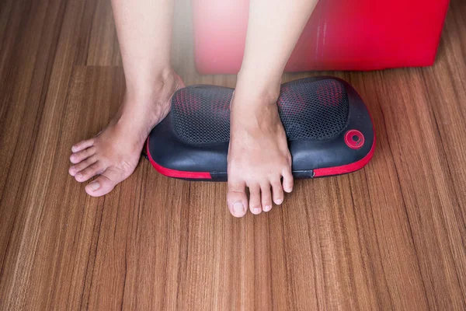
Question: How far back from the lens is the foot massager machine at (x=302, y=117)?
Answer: around 1026 millimeters

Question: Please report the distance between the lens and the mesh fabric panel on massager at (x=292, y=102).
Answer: around 1043 millimeters

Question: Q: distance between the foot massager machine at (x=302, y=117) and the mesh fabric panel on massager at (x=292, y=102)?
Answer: around 32 millimeters

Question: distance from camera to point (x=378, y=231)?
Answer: around 1025 millimeters

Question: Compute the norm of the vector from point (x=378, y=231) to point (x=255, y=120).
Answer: around 239 millimeters

